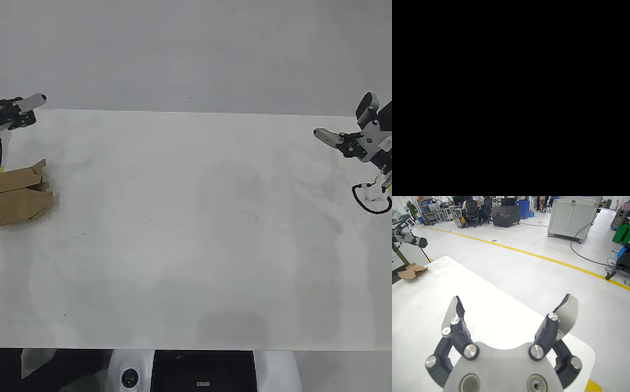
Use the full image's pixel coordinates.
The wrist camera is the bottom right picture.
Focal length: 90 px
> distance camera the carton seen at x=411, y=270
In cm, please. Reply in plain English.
In this image, the depth of the carton seen at x=411, y=270 is roughly 49.1 cm.
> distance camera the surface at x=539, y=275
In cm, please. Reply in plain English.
In this image, the depth of the surface at x=539, y=275 is roughly 137.4 cm.
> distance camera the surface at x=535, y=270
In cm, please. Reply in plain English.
In this image, the depth of the surface at x=535, y=270 is roughly 145.9 cm.
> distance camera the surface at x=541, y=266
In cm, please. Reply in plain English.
In this image, the depth of the surface at x=541, y=266 is roughly 153.1 cm.
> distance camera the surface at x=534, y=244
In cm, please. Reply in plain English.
In this image, the depth of the surface at x=534, y=244 is roughly 209.6 cm.
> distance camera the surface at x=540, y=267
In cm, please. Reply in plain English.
In this image, the depth of the surface at x=540, y=267 is roughly 151.8 cm.
